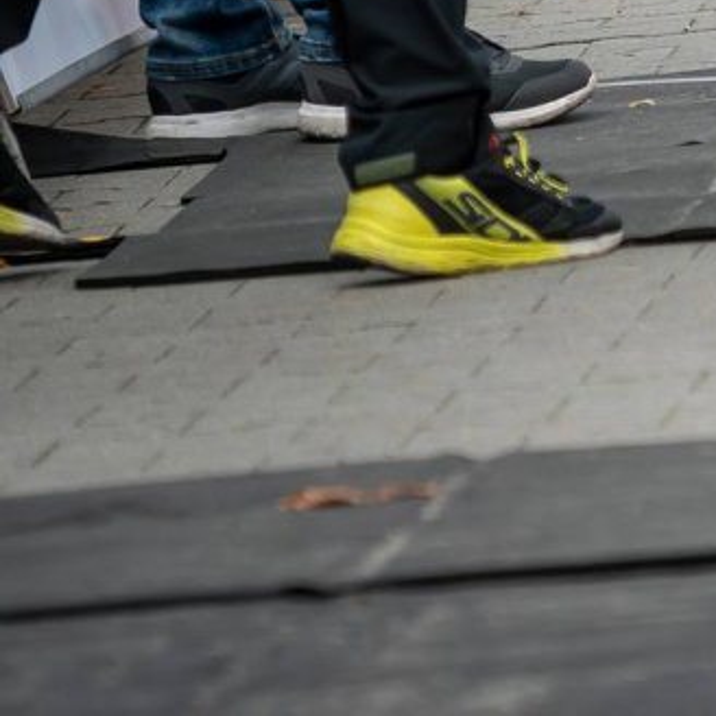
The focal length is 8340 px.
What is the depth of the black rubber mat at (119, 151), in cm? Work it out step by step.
Edge pixels: (15, 136), (223, 158)
Physical size ≈ 27.3 cm
Size in pixels = sqrt((223 - 15)^2 + (158 - 136)^2) = 209 px
Depth = focal length * physical size / size in pixels = 8340 * 27.3 / 209 = 1089.4 cm
